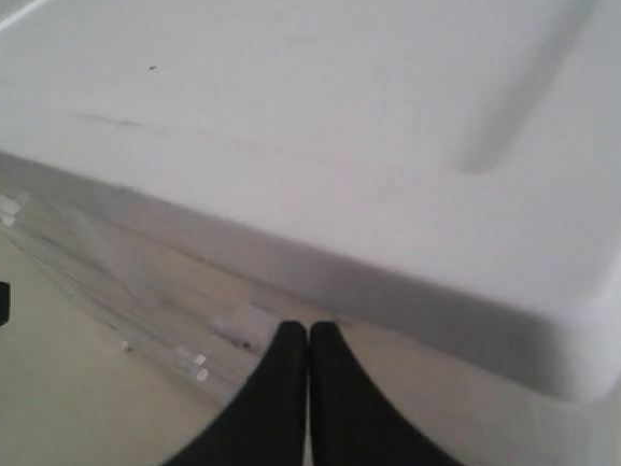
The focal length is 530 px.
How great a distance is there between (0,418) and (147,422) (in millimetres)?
145

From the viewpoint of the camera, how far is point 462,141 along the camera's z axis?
0.09 metres

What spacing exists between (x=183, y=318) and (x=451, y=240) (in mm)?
174

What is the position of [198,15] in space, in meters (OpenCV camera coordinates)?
(-0.043, -0.084, 0.203)

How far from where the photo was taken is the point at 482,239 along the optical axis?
6.8cm

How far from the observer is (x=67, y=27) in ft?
0.85

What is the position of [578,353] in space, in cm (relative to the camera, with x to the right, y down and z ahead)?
(3.1, 1.4, 6.1)

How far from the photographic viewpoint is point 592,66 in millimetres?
86

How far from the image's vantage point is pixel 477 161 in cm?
8.3

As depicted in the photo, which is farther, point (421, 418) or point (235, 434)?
point (421, 418)

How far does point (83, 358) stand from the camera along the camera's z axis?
45.4 centimetres

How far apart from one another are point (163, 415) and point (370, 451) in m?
0.35

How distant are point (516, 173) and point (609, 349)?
0.085ft

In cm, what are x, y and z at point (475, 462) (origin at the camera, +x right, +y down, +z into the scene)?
(4.3, 6.0, 14.2)

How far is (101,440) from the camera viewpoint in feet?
1.27

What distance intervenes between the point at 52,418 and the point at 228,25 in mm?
362

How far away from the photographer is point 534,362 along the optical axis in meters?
0.07

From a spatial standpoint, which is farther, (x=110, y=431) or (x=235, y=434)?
(x=110, y=431)

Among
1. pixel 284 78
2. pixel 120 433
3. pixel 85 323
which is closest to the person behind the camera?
pixel 284 78

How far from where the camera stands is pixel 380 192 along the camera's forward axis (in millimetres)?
83

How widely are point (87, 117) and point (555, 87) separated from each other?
0.12 metres

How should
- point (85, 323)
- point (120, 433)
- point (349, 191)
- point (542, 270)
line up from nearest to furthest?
1. point (542, 270)
2. point (349, 191)
3. point (120, 433)
4. point (85, 323)

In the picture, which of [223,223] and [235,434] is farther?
[223,223]
